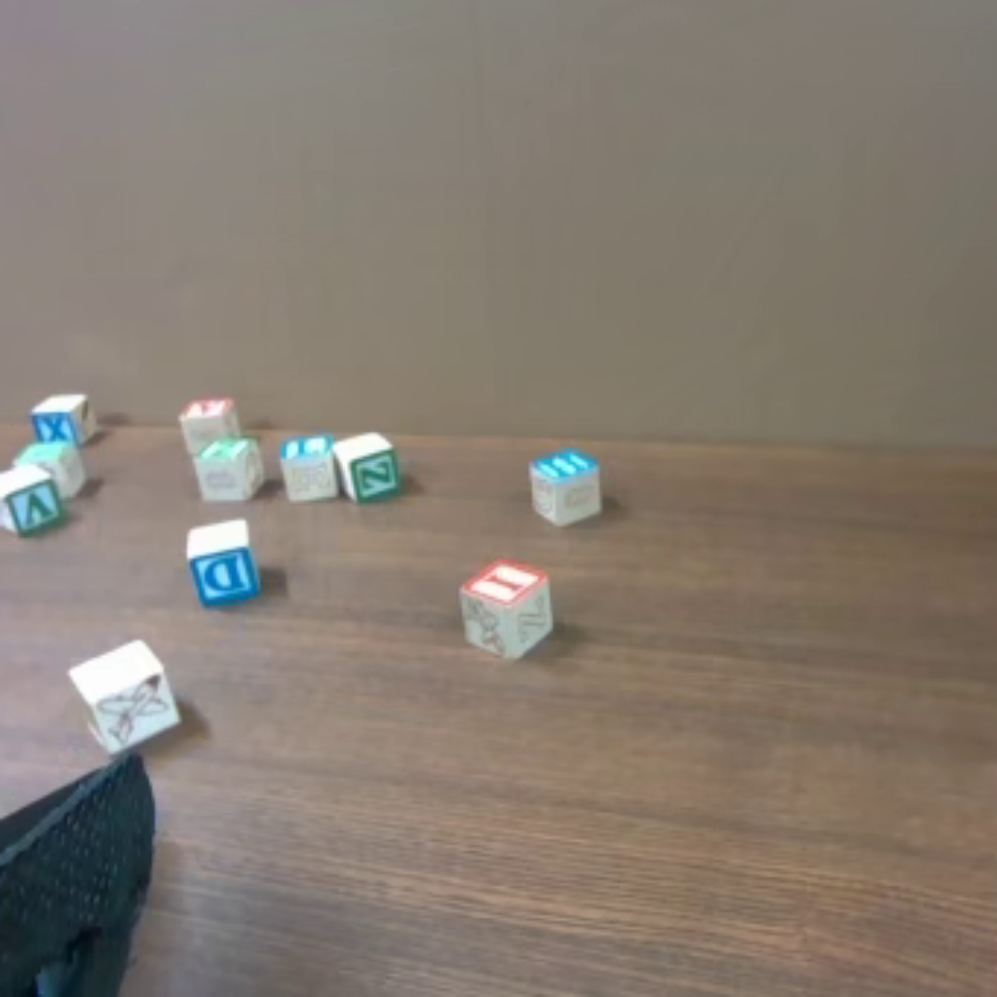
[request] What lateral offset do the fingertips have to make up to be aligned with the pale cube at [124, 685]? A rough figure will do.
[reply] Left: 20 cm.
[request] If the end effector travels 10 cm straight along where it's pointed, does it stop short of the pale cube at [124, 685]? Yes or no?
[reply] Yes.
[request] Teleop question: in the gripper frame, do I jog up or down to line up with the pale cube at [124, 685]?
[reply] Down.
